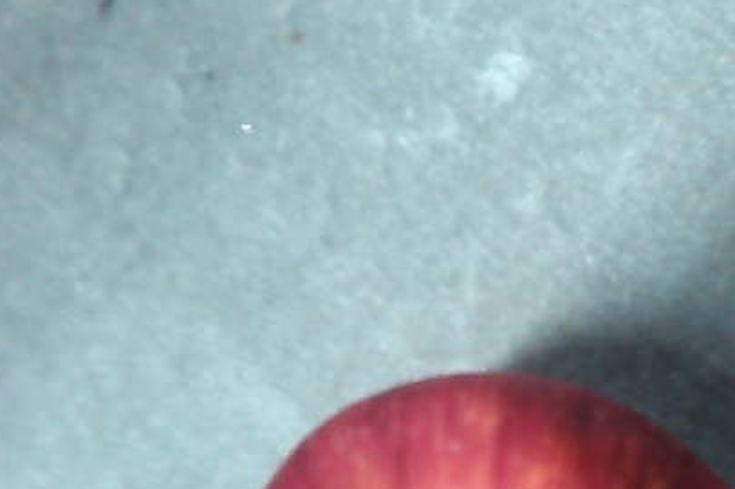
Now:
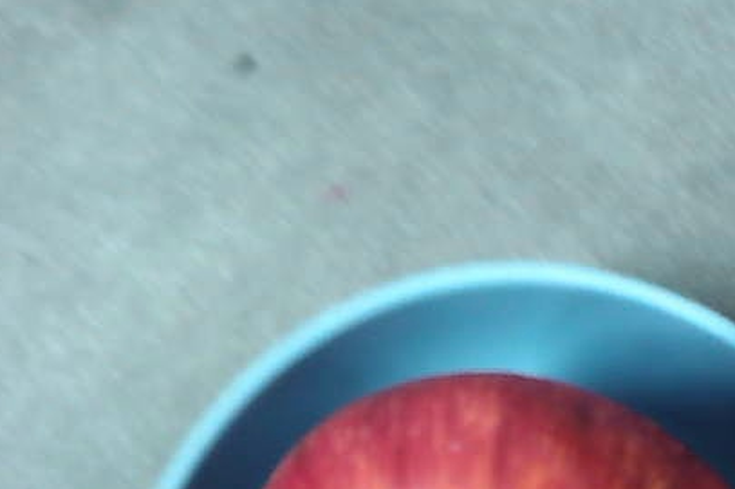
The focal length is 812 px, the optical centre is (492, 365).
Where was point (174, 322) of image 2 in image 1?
out of view
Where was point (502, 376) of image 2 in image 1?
moved
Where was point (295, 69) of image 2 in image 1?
out of view
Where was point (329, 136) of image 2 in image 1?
out of view
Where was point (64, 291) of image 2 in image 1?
out of view
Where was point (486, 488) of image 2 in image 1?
moved
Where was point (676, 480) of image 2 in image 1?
on the gripper
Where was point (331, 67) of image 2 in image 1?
out of view
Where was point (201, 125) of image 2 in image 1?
out of view
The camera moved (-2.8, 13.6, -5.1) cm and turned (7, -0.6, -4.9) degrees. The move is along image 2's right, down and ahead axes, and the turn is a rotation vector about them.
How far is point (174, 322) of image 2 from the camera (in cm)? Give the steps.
Match in image 1: out of view, so can't triangulate
Estimated depth ~ 19.3 cm
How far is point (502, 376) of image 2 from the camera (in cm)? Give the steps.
Match in image 1: it moved, so can't triangulate
Estimated depth ~ 9.9 cm
